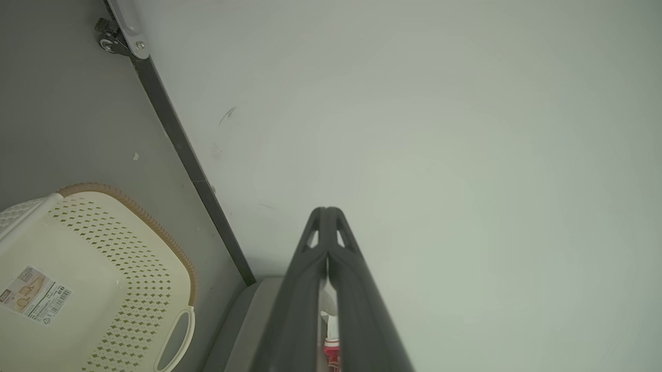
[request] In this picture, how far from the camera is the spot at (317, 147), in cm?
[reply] 58.3 centimetres
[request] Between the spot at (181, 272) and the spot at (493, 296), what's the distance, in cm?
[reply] 90.7 centimetres
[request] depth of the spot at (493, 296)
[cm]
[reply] 81.5 centimetres
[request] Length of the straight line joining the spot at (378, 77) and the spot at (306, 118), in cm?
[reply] 17.0 centimetres
